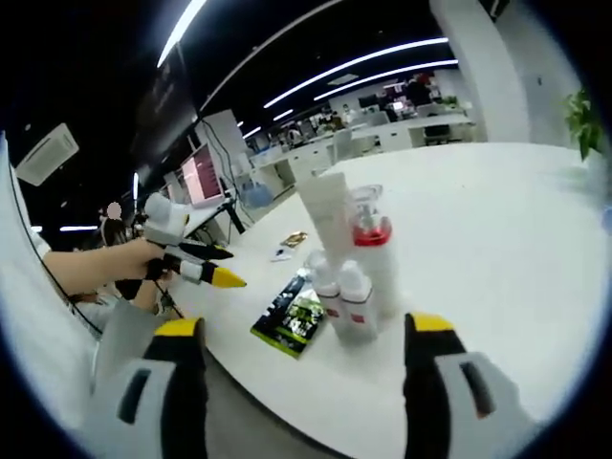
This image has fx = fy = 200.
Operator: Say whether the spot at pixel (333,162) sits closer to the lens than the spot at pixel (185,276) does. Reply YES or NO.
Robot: NO
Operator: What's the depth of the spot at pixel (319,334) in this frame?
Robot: 24.8 cm
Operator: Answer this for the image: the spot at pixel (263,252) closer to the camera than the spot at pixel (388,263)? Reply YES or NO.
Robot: NO
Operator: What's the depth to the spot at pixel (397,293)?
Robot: 21.5 cm
